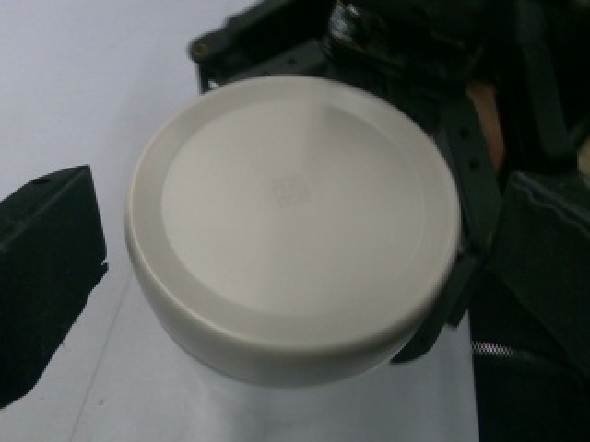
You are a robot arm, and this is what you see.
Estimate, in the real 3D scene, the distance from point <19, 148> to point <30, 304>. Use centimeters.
25.8
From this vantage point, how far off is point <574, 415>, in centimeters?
21.7
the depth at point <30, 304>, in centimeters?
6.3
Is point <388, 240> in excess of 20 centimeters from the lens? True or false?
false
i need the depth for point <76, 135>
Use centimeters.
27.5
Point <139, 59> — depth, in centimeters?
32.4
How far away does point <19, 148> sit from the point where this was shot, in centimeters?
26.4
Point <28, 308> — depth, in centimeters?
6.2
